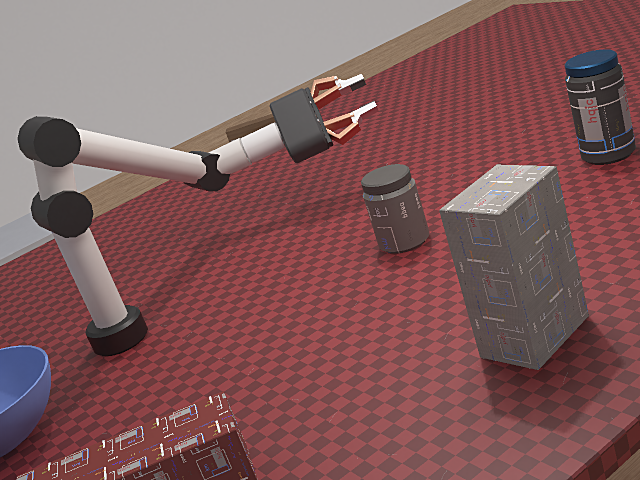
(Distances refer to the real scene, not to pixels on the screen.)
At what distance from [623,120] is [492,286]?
1.546 ft

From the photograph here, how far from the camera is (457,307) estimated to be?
99.4 centimetres

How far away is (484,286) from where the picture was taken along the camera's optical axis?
2.750ft

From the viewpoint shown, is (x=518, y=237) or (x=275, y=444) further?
(x=275, y=444)

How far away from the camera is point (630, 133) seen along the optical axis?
1.20 m

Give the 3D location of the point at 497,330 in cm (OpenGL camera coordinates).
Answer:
(16.8, -8.6, -85.6)

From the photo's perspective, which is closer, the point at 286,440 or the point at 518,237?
the point at 518,237

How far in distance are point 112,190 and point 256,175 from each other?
3.80 metres

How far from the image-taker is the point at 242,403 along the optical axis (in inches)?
37.50

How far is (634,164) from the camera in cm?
118.5

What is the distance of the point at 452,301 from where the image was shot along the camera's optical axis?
100.9 centimetres

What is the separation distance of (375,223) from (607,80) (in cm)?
35.0

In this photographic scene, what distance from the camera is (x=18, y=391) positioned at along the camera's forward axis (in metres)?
1.09

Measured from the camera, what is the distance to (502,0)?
21.672ft

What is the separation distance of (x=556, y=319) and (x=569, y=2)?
1.40 metres

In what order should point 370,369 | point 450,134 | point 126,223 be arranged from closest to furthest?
point 370,369, point 450,134, point 126,223

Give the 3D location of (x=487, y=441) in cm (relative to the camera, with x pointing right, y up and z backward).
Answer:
(14.4, -17.3, -77.6)

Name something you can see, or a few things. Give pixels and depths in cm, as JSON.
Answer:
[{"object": "box", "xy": [516, 263], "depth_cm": 80.5}]
